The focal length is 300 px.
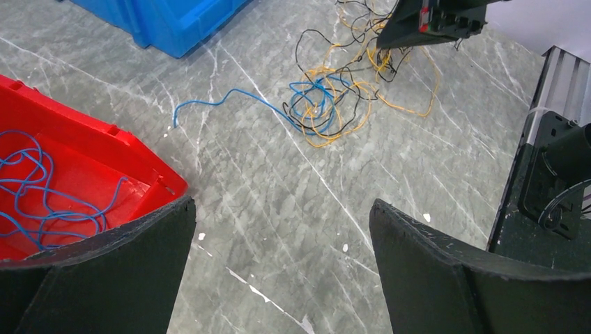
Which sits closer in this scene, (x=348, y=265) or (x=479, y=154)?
(x=348, y=265)

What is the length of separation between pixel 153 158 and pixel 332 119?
0.707 ft

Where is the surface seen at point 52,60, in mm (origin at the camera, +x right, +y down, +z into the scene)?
(-283, -126, 347)

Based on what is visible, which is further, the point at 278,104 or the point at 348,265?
the point at 278,104

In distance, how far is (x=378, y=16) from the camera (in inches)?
19.57

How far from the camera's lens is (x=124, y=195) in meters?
0.289

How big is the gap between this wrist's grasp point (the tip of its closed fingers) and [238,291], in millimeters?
160

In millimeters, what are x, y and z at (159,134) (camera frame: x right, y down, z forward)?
(-148, -38, 329)

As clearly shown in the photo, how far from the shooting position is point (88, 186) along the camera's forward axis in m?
0.287

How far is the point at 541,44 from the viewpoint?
21.83 inches

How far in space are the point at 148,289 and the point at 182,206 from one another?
0.126ft

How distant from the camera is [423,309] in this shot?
0.087 metres

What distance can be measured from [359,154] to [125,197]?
25.7 cm

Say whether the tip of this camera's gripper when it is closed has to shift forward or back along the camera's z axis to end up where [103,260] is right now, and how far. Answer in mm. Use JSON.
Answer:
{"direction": "back", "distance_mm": 72}

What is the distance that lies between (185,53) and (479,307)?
1.354ft

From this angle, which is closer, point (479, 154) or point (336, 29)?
point (479, 154)

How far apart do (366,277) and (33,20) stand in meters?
0.497

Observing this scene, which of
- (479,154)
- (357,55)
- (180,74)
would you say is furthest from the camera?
(357,55)

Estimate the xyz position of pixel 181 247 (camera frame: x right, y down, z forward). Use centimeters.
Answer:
(-4.9, 3.4, 13.0)

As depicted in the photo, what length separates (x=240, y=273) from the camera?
10.95 inches

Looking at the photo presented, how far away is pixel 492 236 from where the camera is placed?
1.141 feet

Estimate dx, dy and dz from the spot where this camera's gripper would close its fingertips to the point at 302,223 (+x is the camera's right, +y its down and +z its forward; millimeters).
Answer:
(14, 39, 161)

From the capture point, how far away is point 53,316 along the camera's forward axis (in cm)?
6.2

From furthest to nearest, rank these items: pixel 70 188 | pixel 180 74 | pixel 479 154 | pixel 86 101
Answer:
pixel 479 154, pixel 180 74, pixel 86 101, pixel 70 188

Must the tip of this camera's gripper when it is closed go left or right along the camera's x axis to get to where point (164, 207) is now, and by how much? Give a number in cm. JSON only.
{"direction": "left", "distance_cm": 4.8}

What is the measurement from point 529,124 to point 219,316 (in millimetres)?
488

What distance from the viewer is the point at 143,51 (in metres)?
0.377
